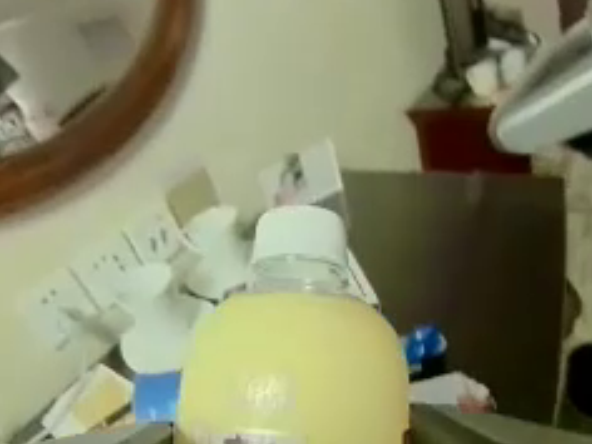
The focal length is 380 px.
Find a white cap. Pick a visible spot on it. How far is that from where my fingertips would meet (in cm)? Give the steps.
Where the fingertips would meet: at (314, 397), depth: about 11.0 cm
White cap: at (299, 237), depth: about 11.8 cm
Forward = object depth - fingertip depth = 11.8 - 11.0 = 0.8 cm
Right of the fingertips: about -0.4 cm
Down from the fingertips: about -4.9 cm
Total distance = sqrt(forward^2 + right^2 + down^2) = sqrt(0.8^2 + (-0.4)^2 + (-4.9)^2) = 5.0 cm
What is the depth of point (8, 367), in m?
0.422
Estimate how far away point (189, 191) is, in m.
0.650
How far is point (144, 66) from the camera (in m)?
0.538
